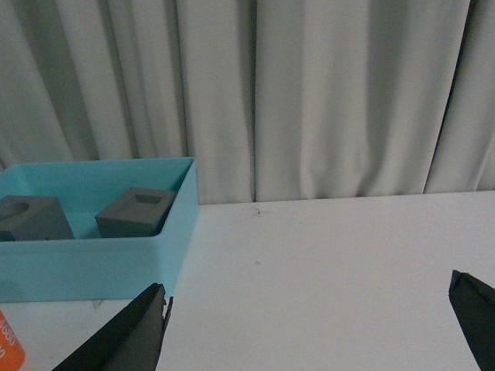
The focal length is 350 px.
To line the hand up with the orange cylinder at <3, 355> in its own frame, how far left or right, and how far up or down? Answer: To line the gripper up with the orange cylinder at <3, 355> in its own frame, it should move 10.7 in to the left and 9.3 in down.
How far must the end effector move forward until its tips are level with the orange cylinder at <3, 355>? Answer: That'd be 6.0 in.
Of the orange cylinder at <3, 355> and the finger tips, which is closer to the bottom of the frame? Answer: The orange cylinder at <3, 355> is nearer the bottom of the frame than the finger tips.
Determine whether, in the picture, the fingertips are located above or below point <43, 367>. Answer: In the picture, the fingertips are above point <43, 367>.
